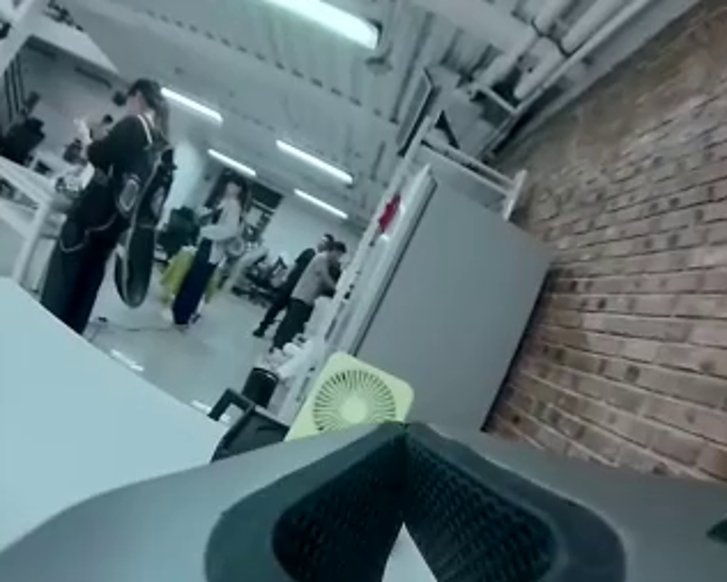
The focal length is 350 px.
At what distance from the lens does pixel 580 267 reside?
102.4 cm

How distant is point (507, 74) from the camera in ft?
5.345

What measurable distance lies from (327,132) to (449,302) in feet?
11.698

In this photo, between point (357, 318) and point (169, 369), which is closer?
point (357, 318)

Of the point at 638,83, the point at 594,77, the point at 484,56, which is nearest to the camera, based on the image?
the point at 638,83

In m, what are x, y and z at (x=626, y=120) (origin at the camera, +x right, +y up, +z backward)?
(0.993, 0.633, -1.002)

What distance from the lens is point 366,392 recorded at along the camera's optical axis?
47.7cm

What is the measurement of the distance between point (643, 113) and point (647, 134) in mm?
134

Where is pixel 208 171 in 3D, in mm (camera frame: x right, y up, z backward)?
(-2117, 1570, -4359)

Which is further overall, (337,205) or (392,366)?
(337,205)

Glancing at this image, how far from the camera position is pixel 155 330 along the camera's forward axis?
2.762 meters

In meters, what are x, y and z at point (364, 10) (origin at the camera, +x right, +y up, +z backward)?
(-0.033, 2.003, -2.035)

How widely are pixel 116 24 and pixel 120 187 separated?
394.4cm

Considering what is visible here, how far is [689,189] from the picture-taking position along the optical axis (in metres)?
0.651

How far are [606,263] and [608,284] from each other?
78 millimetres

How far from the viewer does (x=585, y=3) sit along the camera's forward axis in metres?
1.230

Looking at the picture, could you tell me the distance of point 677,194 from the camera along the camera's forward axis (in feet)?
2.266

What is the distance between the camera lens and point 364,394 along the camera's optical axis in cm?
47.6

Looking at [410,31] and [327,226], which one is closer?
[410,31]

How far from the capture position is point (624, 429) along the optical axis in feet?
2.073

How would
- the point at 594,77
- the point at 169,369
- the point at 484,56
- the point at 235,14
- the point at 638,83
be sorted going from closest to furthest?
the point at 638,83
the point at 594,77
the point at 484,56
the point at 169,369
the point at 235,14

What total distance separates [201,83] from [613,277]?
16.789 feet

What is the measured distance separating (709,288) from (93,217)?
232.3 centimetres
